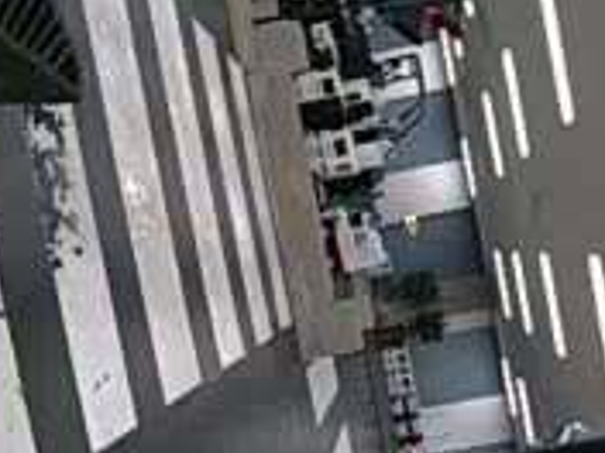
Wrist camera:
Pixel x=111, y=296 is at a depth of 2868mm.
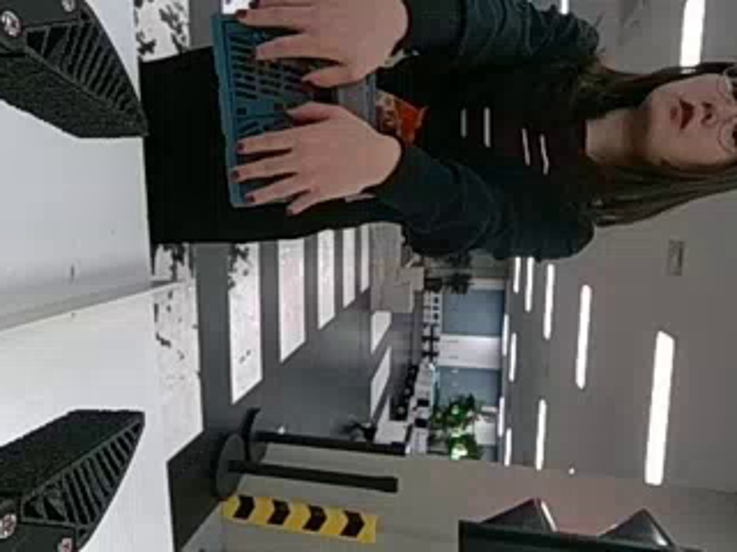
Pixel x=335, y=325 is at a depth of 4868mm.
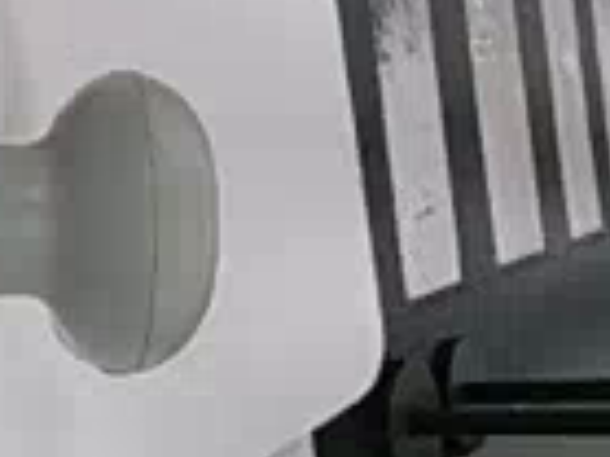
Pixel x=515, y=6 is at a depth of 3605mm.
